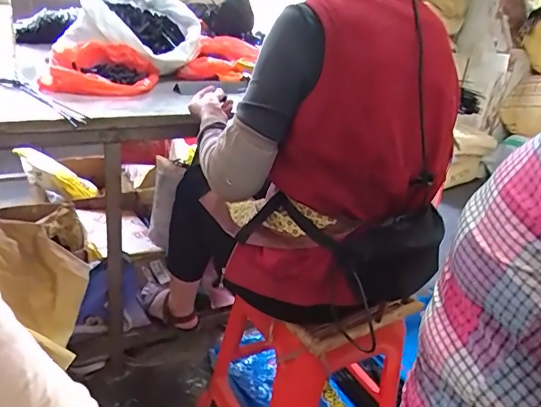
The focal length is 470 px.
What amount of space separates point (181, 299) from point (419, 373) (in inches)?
34.39

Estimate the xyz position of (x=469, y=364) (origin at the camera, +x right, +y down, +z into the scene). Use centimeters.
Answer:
(20.6, 16.7, 49.1)

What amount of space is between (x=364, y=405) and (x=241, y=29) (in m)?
1.313

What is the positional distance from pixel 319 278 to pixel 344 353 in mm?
199

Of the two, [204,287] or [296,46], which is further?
[204,287]

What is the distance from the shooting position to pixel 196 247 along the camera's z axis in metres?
1.138

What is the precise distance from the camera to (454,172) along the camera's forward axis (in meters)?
2.742

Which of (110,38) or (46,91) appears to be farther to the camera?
(110,38)

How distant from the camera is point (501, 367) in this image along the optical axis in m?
0.467

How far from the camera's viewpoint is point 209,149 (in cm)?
81.6

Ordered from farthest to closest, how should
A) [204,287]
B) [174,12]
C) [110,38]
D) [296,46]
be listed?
[204,287]
[174,12]
[110,38]
[296,46]

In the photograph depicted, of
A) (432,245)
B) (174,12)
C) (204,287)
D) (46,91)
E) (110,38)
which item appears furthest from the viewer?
(204,287)

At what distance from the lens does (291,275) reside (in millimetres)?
817

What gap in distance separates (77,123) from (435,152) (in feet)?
2.458

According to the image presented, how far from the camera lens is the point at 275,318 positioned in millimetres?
912

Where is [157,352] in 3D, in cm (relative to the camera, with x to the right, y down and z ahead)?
(-33.7, 44.5, 141.5)

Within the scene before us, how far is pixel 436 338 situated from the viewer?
1.764 feet

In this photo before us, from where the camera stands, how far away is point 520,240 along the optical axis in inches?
17.61

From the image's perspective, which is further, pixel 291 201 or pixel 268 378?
pixel 268 378

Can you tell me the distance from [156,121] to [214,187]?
0.999 feet

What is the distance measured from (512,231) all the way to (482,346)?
12.5 centimetres

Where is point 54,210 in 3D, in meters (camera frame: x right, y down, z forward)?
(-0.683, 0.023, 1.500)

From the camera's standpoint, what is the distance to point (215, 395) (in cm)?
114.4
